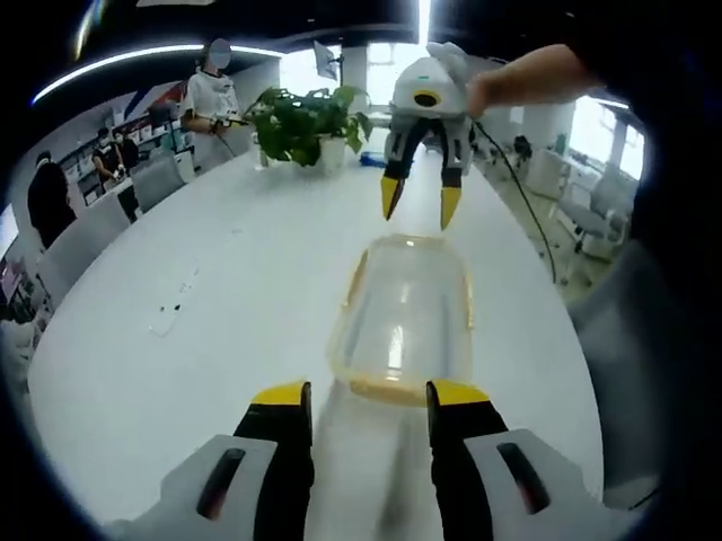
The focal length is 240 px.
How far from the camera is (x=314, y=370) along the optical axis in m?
0.224

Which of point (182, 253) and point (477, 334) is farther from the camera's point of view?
point (182, 253)

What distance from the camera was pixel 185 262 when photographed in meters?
0.354

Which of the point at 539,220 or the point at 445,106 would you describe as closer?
the point at 445,106

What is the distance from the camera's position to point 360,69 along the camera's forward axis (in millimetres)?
3243

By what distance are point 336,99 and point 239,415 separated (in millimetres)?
722

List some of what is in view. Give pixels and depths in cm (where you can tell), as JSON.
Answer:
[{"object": "clear plastic food container", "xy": [403, 322]}, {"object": "green plant", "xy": [305, 122], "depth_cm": 51.9}, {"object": "big white worktop", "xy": [203, 327], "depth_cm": 25.2}]

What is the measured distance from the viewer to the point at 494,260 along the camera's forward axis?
364 mm

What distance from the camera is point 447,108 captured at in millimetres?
194

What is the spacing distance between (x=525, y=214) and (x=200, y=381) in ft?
9.734

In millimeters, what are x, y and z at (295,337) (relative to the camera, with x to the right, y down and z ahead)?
(-83, 76, 253)

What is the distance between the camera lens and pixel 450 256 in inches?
14.54

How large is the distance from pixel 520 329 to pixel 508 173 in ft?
12.560

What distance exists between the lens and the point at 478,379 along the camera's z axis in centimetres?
21.2

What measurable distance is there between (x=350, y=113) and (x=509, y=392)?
2.413 ft

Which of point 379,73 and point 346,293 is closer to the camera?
point 346,293

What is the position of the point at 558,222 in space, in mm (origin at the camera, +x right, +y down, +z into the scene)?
(2319, -577, 2189)

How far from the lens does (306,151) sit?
58.9 cm
